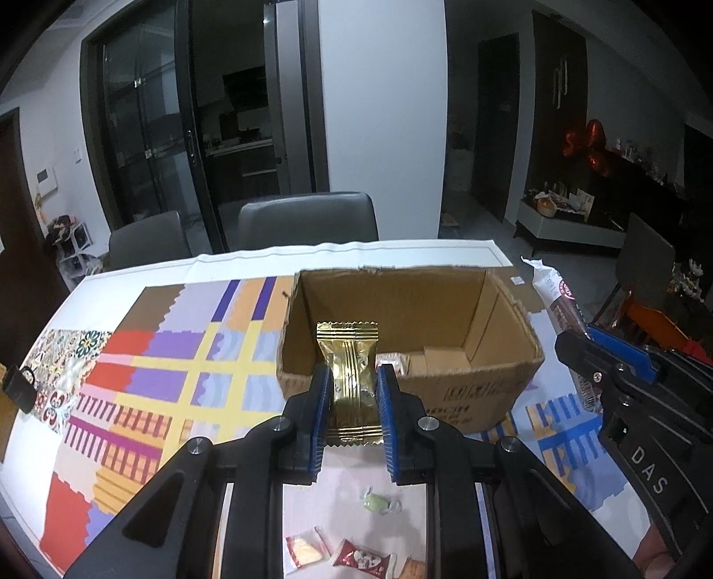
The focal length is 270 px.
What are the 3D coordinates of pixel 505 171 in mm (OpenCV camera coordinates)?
(1556, -1342, 2253)

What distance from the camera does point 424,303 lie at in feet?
1.098

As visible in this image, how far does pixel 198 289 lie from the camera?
0.558 m

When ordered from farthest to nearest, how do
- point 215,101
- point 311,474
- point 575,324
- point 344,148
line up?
point 215,101 → point 344,148 → point 575,324 → point 311,474

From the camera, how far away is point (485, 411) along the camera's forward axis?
0.243 meters

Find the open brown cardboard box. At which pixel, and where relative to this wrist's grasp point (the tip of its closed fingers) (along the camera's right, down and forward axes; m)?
(490, 388), offset (0.121, 0.040, 0.080)

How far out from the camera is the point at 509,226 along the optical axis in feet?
7.797

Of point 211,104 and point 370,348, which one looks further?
point 211,104

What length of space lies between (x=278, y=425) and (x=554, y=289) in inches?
5.77

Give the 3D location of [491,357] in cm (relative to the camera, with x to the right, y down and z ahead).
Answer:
(17.0, 6.7, 30.4)

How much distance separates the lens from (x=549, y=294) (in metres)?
0.123

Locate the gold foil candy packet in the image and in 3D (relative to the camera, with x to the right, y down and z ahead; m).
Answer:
[350,379], at (-0.001, 0.033, 0.117)

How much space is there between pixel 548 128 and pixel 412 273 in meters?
2.496

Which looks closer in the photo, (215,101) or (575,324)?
(575,324)

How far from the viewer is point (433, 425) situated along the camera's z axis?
0.074 metres

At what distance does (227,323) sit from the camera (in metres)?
0.467

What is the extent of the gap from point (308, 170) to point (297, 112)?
1.103 ft

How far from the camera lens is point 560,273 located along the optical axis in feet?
5.894

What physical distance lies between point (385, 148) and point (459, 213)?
70.68 inches
